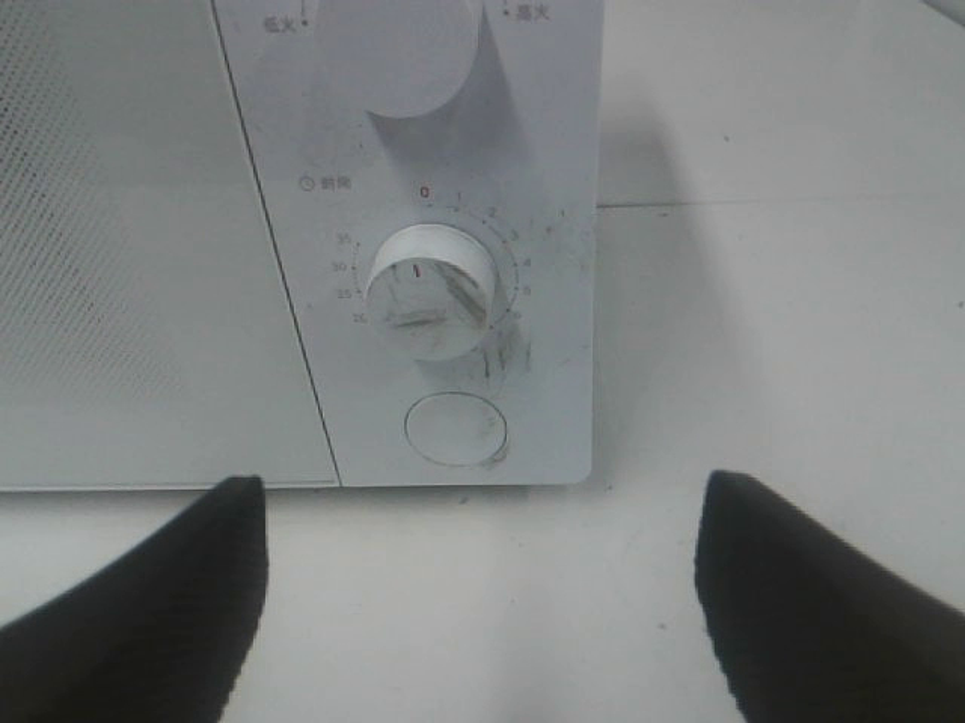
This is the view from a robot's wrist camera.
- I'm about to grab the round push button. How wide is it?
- roughly 3.5 cm
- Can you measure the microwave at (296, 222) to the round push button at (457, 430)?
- roughly 9.2 cm
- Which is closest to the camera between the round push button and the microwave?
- the microwave
